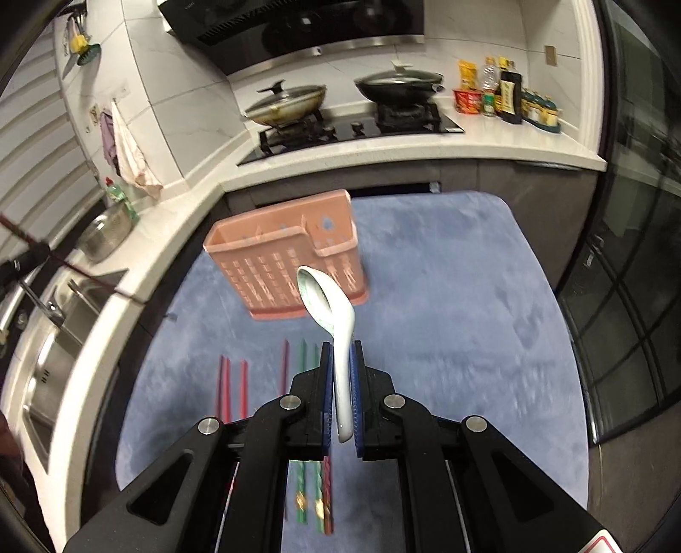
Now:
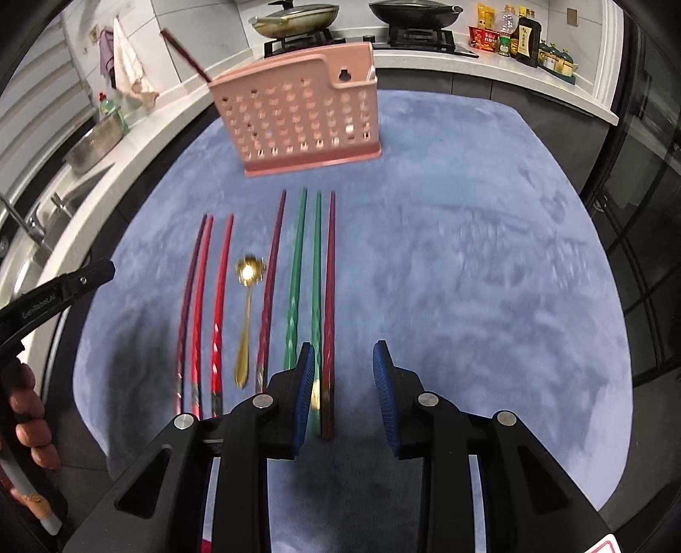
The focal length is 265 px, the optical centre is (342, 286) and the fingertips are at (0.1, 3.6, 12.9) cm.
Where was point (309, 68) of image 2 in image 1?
[293, 241]
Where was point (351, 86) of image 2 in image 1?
[333, 252]
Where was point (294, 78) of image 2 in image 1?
[281, 249]
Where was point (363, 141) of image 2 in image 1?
[350, 291]
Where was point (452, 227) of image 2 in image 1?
[425, 377]
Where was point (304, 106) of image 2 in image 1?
[293, 271]
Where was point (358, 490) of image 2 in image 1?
out of view
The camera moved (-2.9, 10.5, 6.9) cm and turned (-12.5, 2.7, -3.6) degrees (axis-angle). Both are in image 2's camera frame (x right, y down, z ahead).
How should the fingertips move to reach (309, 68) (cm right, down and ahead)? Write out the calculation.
In image 1: (293, 241)
Lens distortion: too large to triangulate
Depth: about 19.5 cm
Right of the camera: about -3.3 cm
Down from the camera: about -21.7 cm
Offset = (right, down, depth) - fingertips = (-3.3, -21.7, 19.5) - (0.1, 3.6, 12.9) = (-3.4, -25.3, 6.6) cm
Would closing now pinch that exact spot? no
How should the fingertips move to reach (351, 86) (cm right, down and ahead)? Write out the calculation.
In image 1: (333, 252)
Lens distortion: too large to triangulate
Depth: about 21.9 cm
Right of the camera: about 1.0 cm
Down from the camera: about -20.9 cm
Offset = (right, down, depth) - fingertips = (1.0, -20.9, 21.9) - (0.1, 3.6, 12.9) = (0.9, -24.5, 9.0) cm
Would closing now pinch that exact spot? no
